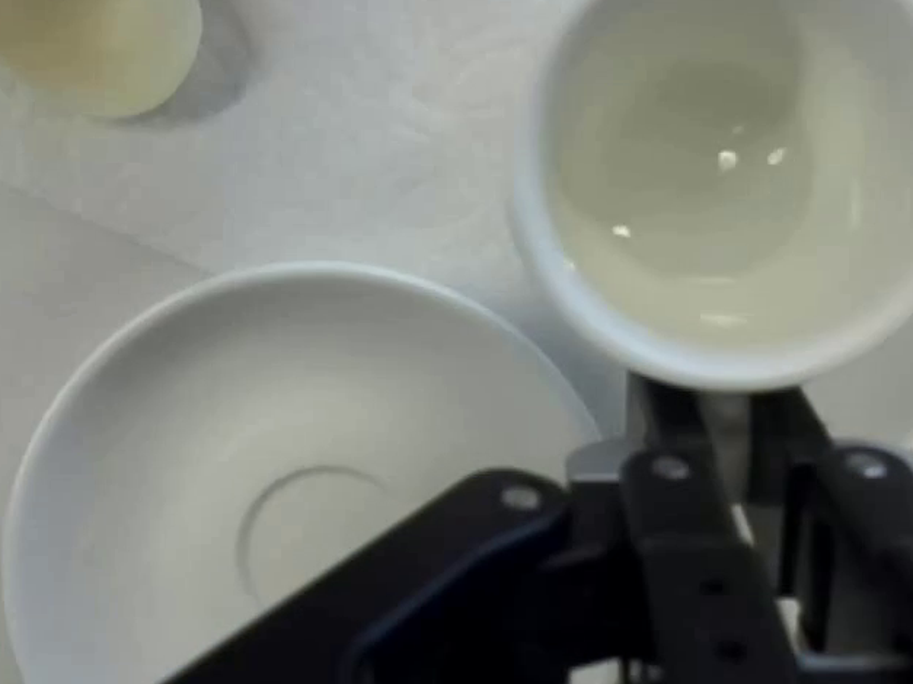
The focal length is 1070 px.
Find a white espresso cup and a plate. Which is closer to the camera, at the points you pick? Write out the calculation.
White espresso cup: at (750, 166), depth ≈ 18.7 cm
Plate: at (316, 387), depth ≈ 21.4 cm
Compare the depths: 18.7 < 21.4
Answer: white espresso cup
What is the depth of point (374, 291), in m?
0.204
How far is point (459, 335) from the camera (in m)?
0.206
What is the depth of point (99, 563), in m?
0.212
